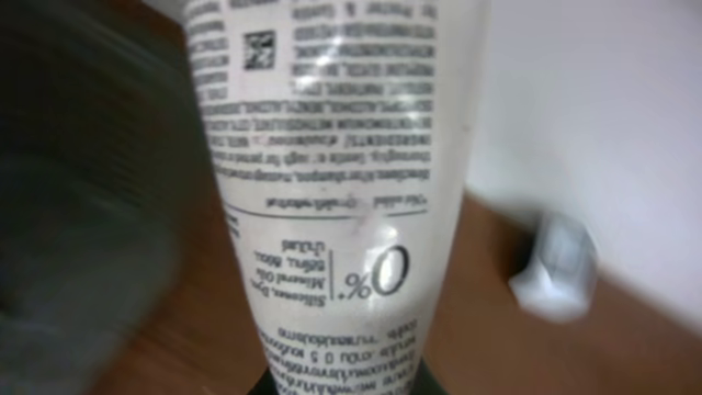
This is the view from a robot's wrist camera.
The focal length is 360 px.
From where the picture was taken, the surface at column 183, row 203 is about 0.458m away.
In the real scene, the surface at column 586, row 75 and the surface at column 125, row 308 are separated by 0.572m, point to point.
Between the surface at column 669, row 325 and the surface at column 125, row 308, the lens is nearest to the surface at column 125, row 308.
Between the surface at column 112, row 53 and the surface at column 601, row 312, the one lying at greater depth is the surface at column 601, row 312.
Relative to the camera, the surface at column 94, row 65 sits at a depth of 0.497m.
The z-distance from the camera to the surface at column 586, row 75 is 0.399m.
